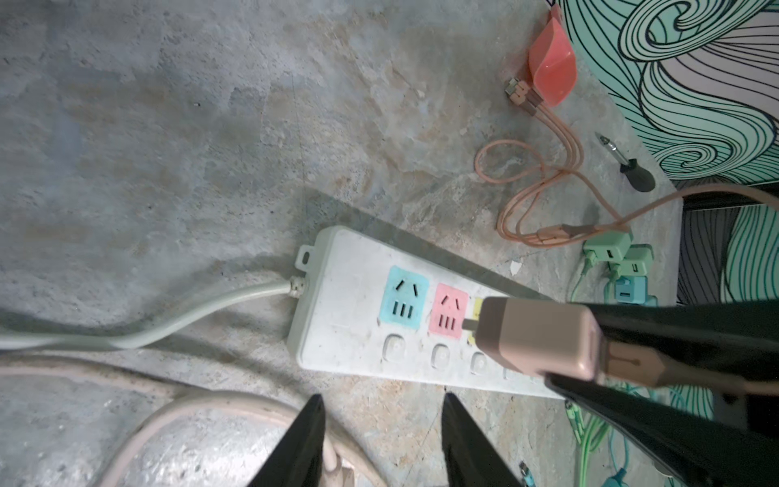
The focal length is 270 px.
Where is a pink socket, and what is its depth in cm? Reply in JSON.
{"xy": [448, 315], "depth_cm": 20.2}
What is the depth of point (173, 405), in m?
0.13
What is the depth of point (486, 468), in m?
0.06
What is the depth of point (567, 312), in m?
0.11
